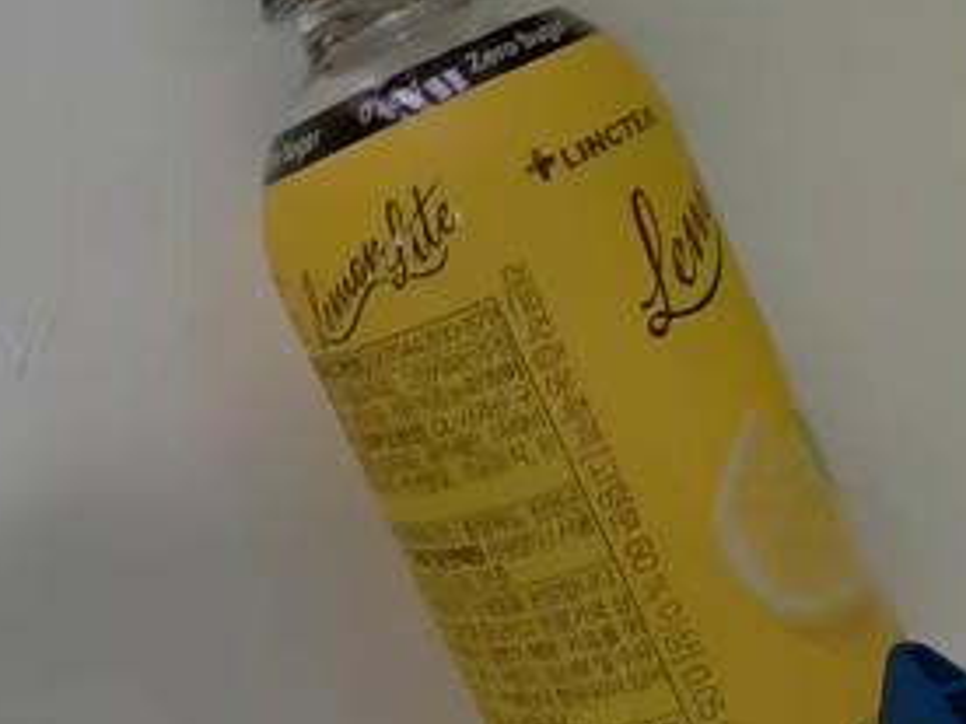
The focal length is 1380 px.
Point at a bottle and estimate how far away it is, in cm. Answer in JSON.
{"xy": [512, 285], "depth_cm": 17.3}
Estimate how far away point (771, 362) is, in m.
0.188
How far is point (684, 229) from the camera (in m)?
0.181
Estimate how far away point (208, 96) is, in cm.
22.5
